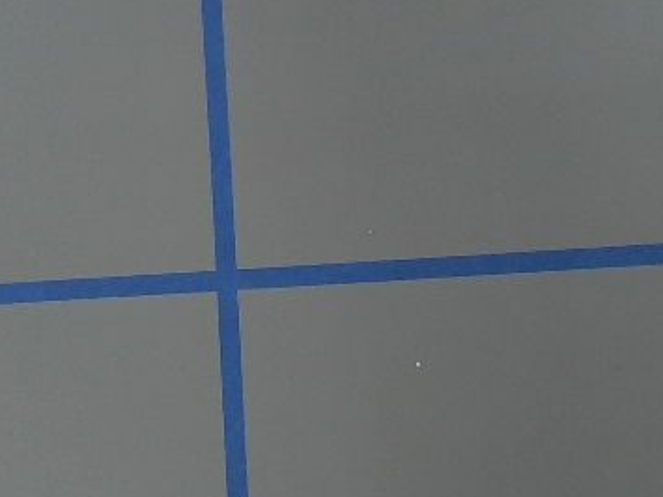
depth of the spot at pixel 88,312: 42 centimeters
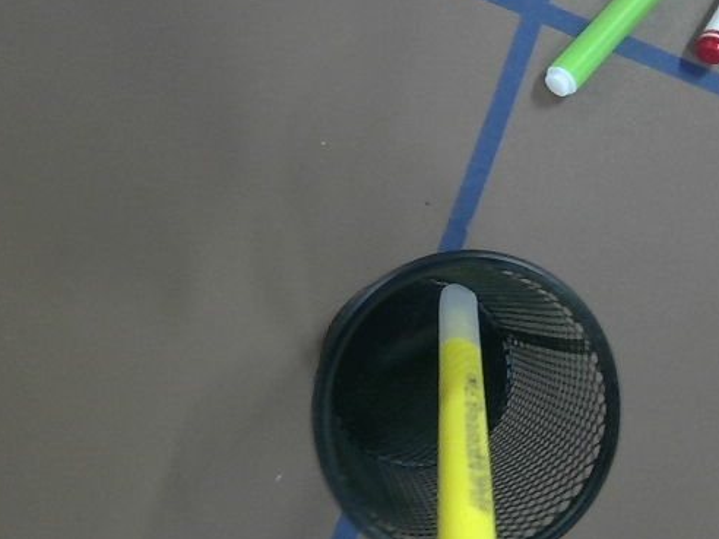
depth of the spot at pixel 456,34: 29 centimeters
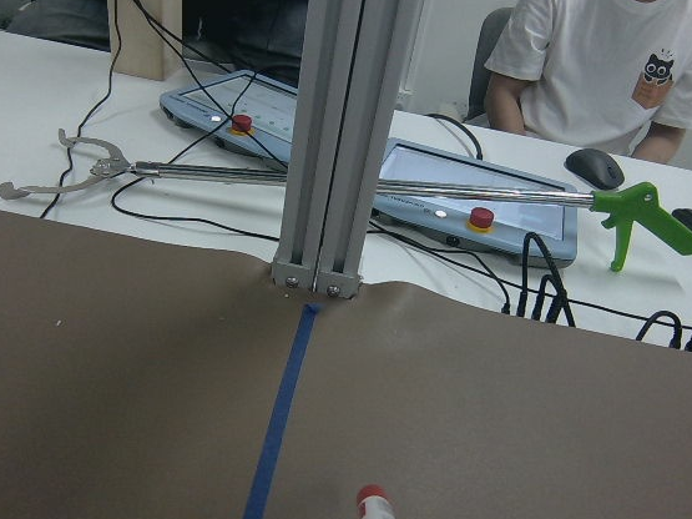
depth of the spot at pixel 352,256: 43 centimeters
